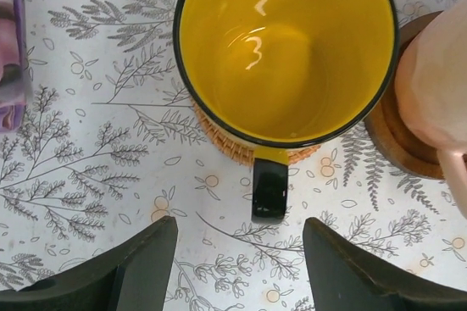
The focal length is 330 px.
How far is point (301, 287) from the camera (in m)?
0.226
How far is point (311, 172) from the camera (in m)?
0.223
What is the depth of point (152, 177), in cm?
22.0
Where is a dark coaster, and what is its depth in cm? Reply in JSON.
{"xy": [397, 144], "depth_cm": 21.2}
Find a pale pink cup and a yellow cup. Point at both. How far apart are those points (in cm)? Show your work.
Pale pink cup: at (457, 76), depth: about 14.5 cm
Yellow cup: at (287, 51), depth: about 20.3 cm
Gap in the image plane: about 7.6 cm
Depth gap = 20.3 - 14.5 = 5.8 cm
Distance = sqrt(gap in the image plane^2 + depth gap^2) = sqrt(7.6^2 + 5.8^2) = 9.6 cm
